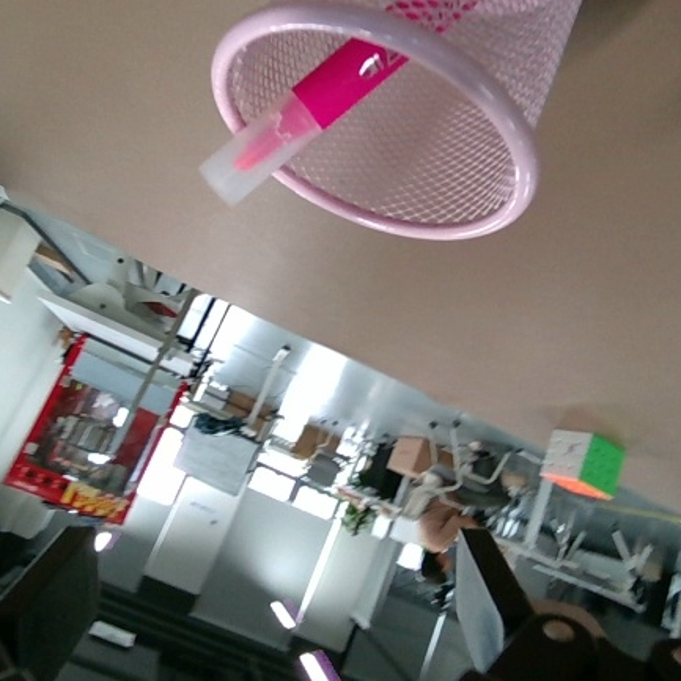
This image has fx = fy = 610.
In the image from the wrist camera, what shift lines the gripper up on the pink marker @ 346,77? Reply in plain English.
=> Correction is 17 mm right and 120 mm up.
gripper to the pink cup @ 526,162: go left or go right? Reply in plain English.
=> Right for the pink cup @ 526,162.
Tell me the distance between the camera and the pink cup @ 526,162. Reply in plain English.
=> It's roughly 121 mm from the lens.
